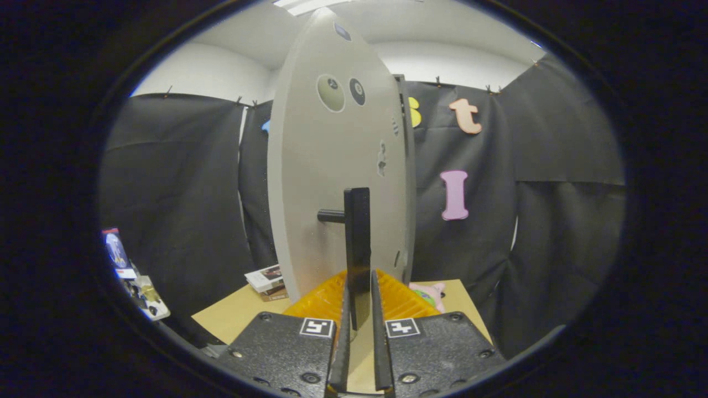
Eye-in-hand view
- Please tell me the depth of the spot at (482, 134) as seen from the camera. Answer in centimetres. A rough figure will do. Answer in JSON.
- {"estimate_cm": 78}
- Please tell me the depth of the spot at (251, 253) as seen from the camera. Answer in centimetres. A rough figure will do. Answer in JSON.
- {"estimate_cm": 112}
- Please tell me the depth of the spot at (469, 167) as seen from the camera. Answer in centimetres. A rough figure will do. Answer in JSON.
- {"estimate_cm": 82}
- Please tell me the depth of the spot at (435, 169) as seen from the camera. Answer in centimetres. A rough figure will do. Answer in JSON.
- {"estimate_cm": 86}
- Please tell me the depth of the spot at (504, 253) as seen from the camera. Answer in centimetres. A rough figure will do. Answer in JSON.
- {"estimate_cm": 80}
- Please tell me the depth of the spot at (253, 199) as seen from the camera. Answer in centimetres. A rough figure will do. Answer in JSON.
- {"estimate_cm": 109}
